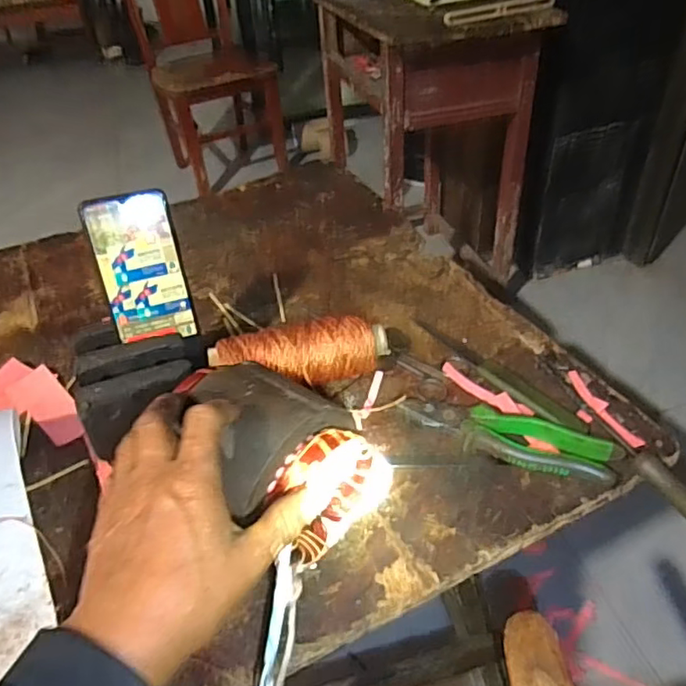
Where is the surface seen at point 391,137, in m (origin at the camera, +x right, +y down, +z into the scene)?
(0.102, -0.438, 1.235)

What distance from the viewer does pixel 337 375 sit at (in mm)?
569

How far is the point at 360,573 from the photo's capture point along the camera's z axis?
0.445 m

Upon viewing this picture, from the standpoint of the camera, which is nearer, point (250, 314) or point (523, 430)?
point (523, 430)

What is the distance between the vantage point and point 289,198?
2.970 ft

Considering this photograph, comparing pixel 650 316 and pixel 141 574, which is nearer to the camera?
pixel 141 574

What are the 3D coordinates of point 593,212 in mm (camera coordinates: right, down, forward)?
(722, -375, 1673)

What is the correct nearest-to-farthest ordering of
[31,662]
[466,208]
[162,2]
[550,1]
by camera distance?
[31,662] < [550,1] < [466,208] < [162,2]

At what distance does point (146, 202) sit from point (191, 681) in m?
0.397

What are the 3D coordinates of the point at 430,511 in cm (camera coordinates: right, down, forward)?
(7.3, 14.0, 48.2)

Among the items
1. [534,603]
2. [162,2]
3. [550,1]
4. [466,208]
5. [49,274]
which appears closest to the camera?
[49,274]

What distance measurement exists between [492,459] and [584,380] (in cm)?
14.2

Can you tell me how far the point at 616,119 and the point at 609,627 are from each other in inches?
47.93

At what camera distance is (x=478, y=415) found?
1.736ft

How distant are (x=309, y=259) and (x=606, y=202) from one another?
122.5cm

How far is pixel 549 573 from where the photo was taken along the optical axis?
1022 millimetres

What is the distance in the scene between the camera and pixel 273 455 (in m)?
0.386

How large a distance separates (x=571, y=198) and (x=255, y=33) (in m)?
1.595

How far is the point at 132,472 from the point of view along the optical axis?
1.136 feet

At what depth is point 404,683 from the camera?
1.951 ft

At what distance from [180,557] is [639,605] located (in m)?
0.959

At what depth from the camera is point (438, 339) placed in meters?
0.642

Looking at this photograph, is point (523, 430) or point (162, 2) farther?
point (162, 2)
